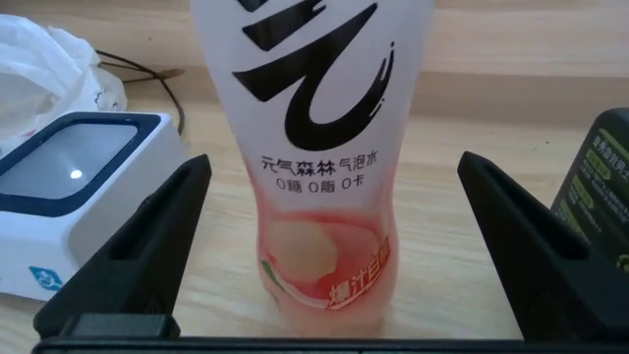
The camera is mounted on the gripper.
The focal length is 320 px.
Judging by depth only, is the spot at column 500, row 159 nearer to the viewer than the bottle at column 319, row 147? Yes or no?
No
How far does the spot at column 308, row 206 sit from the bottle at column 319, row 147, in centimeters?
About 2.4 cm
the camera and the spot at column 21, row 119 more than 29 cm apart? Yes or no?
Yes
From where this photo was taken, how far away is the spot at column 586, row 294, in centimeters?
About 6.6 cm
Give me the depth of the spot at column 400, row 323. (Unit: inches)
About 6.5 in
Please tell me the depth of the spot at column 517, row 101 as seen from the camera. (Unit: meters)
About 0.335 m
